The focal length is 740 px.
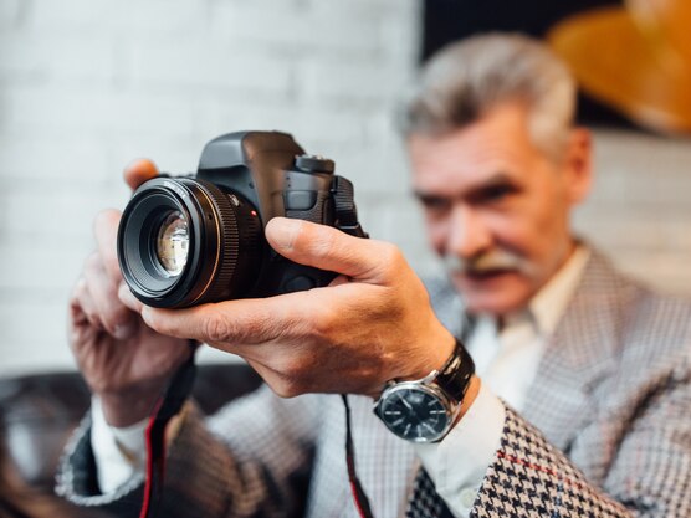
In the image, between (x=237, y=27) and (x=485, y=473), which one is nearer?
(x=485, y=473)

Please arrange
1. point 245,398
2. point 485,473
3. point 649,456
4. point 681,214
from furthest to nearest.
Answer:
1. point 681,214
2. point 245,398
3. point 649,456
4. point 485,473

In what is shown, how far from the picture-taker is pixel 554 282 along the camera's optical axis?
1.00 metres

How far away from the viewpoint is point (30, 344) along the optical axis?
3.89ft

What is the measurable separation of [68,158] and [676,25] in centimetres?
107

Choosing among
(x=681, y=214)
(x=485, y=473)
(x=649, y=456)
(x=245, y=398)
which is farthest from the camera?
(x=681, y=214)

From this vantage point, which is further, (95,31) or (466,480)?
(95,31)

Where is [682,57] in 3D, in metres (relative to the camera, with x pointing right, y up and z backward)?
(0.61, 0.36, -1.33)

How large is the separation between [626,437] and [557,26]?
2.52 feet

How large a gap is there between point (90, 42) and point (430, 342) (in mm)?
831

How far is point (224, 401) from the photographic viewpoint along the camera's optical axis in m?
1.08

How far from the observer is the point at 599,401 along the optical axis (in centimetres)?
82

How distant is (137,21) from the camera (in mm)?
1162

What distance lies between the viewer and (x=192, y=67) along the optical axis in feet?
3.88

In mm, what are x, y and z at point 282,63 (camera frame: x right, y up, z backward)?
(-103, 320, -1214)

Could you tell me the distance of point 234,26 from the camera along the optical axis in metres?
1.19

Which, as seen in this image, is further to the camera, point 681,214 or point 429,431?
point 681,214

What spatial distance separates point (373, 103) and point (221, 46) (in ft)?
0.87

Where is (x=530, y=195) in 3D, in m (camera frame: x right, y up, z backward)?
(0.24, 0.08, -0.97)

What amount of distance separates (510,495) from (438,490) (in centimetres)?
6

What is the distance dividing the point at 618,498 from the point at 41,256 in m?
0.90

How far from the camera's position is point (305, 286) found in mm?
546

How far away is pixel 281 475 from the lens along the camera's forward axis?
982 mm
